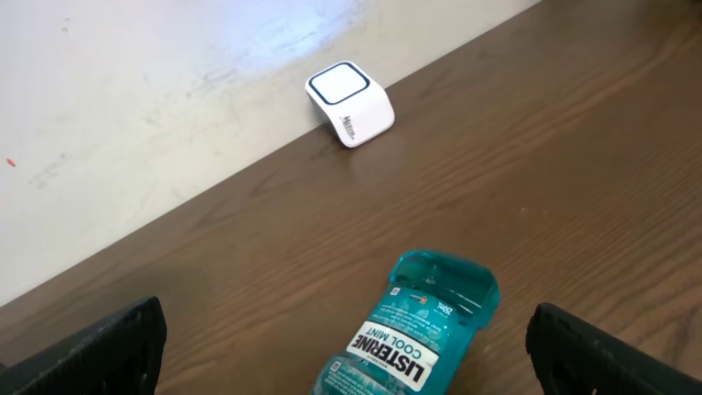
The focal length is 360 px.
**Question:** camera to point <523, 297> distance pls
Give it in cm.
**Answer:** 24.6 cm

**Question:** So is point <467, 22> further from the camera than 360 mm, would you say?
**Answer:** yes

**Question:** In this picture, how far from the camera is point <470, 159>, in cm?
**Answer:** 39.4 cm

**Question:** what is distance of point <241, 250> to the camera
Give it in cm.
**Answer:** 41.5 cm

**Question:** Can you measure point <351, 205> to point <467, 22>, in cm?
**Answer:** 48.3 cm

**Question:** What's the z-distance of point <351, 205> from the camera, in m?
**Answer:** 0.406 m

